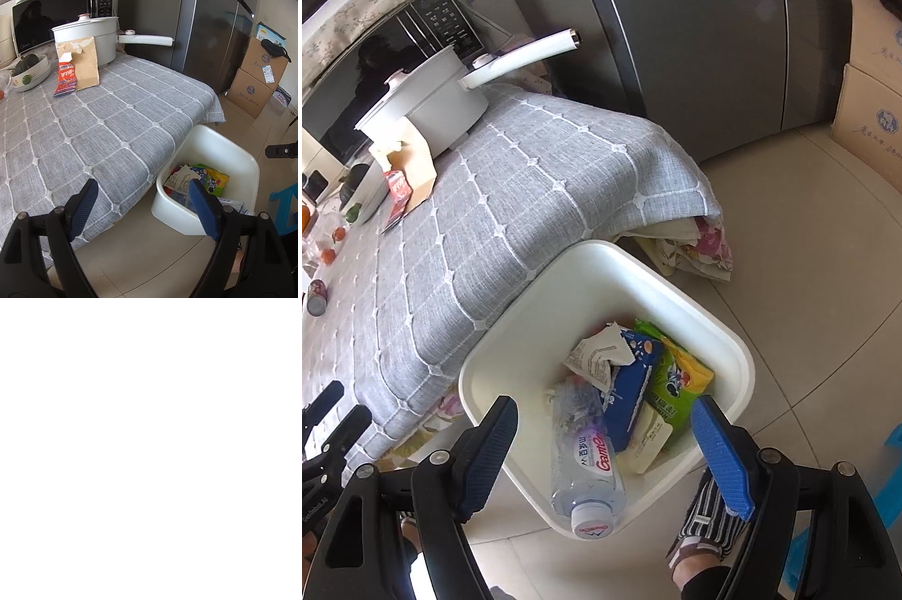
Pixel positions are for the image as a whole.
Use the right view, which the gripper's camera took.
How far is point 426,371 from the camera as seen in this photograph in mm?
247

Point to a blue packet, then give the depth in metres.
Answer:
(631,387), 0.347 metres

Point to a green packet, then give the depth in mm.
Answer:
[676, 383], 341 mm

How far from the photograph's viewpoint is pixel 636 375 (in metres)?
0.346

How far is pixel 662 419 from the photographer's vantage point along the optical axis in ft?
1.104

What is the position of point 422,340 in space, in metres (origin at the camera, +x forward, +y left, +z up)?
(0.241, 0.180, -0.037)

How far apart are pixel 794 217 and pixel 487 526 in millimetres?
939

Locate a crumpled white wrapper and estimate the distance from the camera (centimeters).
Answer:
(599, 358), 36.9 centimeters

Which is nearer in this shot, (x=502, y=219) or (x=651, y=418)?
(x=502, y=219)

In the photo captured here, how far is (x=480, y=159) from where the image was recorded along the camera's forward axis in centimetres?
35.1

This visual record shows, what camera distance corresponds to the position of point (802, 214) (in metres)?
0.504

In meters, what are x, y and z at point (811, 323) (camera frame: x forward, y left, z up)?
(0.417, -0.382, -0.033)

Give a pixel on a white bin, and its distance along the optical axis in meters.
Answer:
(520,360), 0.323 meters

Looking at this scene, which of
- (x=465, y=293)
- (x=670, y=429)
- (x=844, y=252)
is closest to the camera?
(x=465, y=293)

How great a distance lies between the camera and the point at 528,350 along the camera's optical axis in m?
0.327

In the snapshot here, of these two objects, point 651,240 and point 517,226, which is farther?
point 651,240

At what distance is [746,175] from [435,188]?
0.653m

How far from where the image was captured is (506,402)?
10.2 cm

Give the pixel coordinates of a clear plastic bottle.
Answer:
(585, 457)

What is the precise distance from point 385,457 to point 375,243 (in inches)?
14.13

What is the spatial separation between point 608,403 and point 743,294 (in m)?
0.314

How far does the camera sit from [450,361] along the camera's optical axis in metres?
0.259
